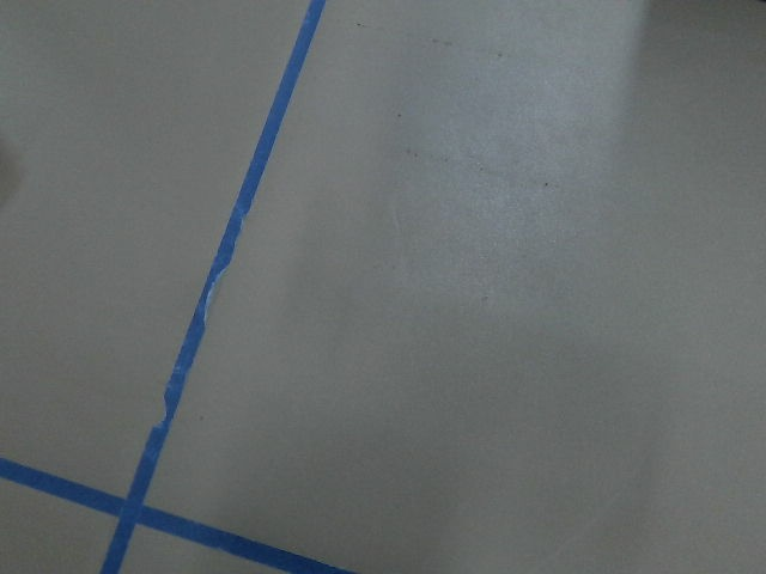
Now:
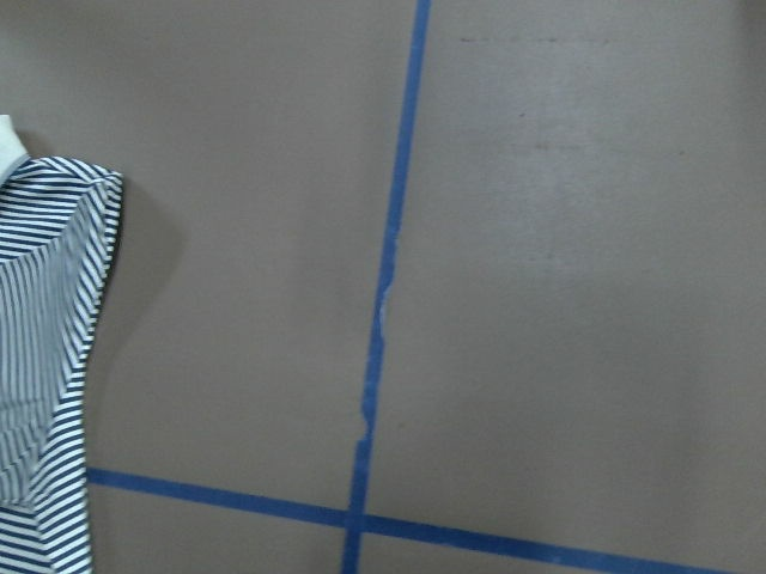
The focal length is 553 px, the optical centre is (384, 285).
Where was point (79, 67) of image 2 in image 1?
out of view
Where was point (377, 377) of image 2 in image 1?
[189, 363]
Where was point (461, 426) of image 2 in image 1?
[264, 428]
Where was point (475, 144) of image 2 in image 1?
[346, 136]
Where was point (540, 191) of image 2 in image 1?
[399, 198]
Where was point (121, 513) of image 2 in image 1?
out of view
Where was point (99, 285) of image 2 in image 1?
out of view
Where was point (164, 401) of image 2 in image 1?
out of view
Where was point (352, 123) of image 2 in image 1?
[224, 89]
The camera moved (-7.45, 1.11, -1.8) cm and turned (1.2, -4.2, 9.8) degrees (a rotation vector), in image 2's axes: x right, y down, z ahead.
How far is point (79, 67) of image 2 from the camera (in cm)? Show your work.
In image 1: out of view, so can't triangulate
Depth by eye ≈ 44.0 cm
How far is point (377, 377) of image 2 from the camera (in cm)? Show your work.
In image 1: (189, 363)
Lens distortion: small
Without the rotation = (189, 363) rotated by (-1.2, 4.2, -9.8) degrees = (249, 401)
Disparity in x = 249 - 377 = -128 px
Pixels from centre = 249 - 384 = -135 px
Depth = (focal length * move right - pixels from centre * move ahead) / disparity = (553 * (-7.45) - (-135) * (-1.8)) / (-128) = (-4119.85 - 243) / (-128) = -4362.85 / (-128) = 34.1 cm
